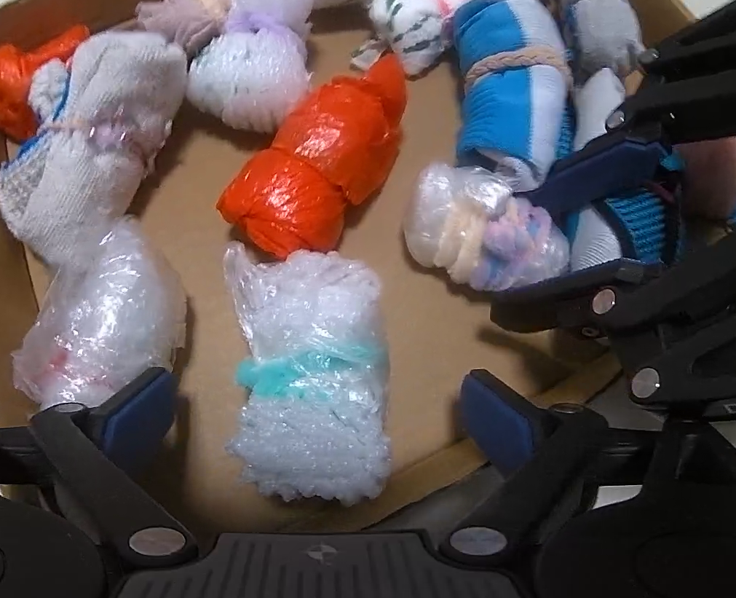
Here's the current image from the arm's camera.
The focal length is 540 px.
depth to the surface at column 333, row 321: 13.9 cm
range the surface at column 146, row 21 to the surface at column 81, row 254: 9.7 cm
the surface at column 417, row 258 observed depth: 18.4 cm
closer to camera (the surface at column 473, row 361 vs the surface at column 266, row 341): The surface at column 266, row 341
